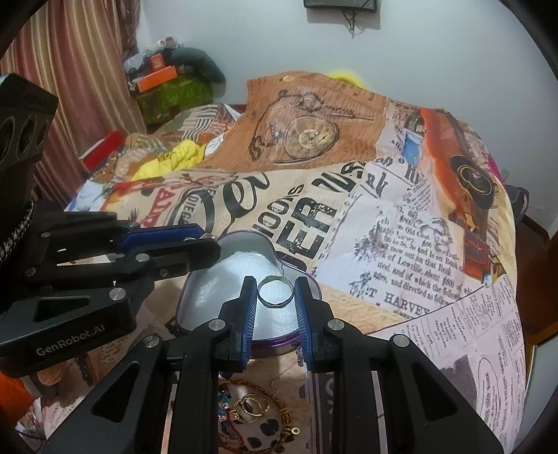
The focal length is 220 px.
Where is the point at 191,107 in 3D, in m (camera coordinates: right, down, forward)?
(-0.596, -0.918, 1.336)

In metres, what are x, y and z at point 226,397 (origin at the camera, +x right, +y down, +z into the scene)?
(-0.031, 0.115, 0.113)

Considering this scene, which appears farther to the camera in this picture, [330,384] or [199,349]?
[330,384]

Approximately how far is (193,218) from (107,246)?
0.15m

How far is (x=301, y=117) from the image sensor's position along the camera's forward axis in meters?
0.46

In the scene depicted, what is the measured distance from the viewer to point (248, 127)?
0.52m

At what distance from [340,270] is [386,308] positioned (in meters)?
0.06

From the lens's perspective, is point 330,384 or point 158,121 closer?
point 330,384

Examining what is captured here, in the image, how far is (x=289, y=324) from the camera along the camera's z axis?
130 millimetres

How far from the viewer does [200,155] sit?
1.849 ft

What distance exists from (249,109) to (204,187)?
388 mm

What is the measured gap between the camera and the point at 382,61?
2.622 ft

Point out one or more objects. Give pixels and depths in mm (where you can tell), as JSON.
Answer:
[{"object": "heart-shaped tin", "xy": [195, 283], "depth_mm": 151}, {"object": "plain silver band", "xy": [276, 292]}, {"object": "newspaper-print cover", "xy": [401, 227], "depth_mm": 200}, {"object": "gold chain", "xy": [279, 419]}]

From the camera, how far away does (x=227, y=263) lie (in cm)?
17.5

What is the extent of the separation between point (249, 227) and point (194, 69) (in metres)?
1.56

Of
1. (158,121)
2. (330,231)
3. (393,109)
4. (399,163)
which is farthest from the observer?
(158,121)

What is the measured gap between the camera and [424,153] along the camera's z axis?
39.0 centimetres

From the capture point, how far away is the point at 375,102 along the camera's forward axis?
1.699 ft
